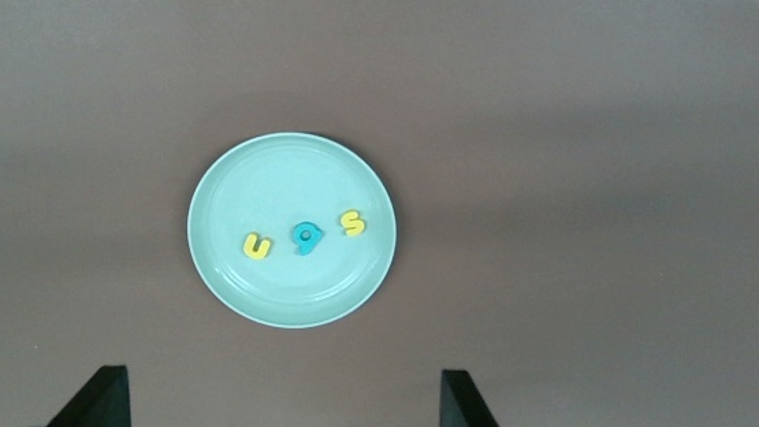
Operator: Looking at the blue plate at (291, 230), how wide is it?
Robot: 20.0 centimeters.
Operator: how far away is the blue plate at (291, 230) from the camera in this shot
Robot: 52.7 centimeters.
